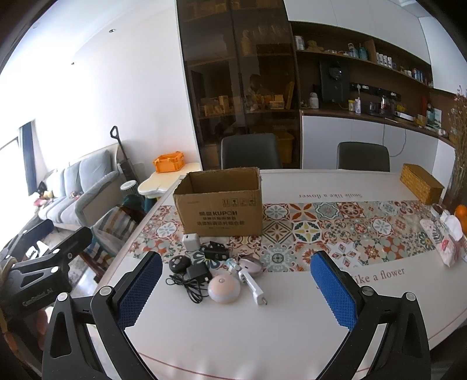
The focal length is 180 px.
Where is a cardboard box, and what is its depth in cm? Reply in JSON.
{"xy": [214, 202], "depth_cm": 45.4}
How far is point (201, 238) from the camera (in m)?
0.533
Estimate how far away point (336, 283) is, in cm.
7.6
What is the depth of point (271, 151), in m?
1.145
